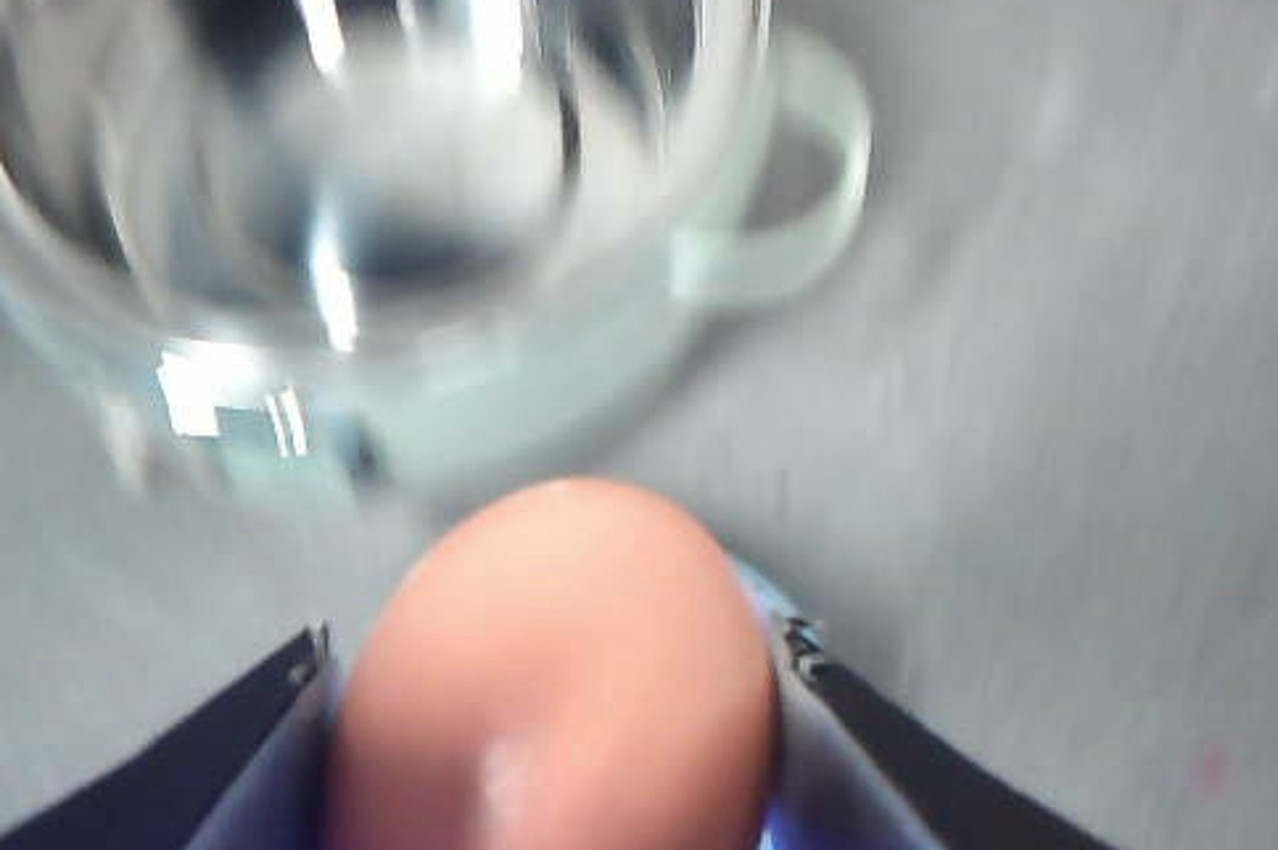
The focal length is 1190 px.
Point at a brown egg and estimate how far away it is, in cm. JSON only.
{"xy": [555, 732], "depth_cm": 9.6}
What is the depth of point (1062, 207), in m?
0.439
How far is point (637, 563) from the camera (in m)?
0.109
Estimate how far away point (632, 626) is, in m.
0.103
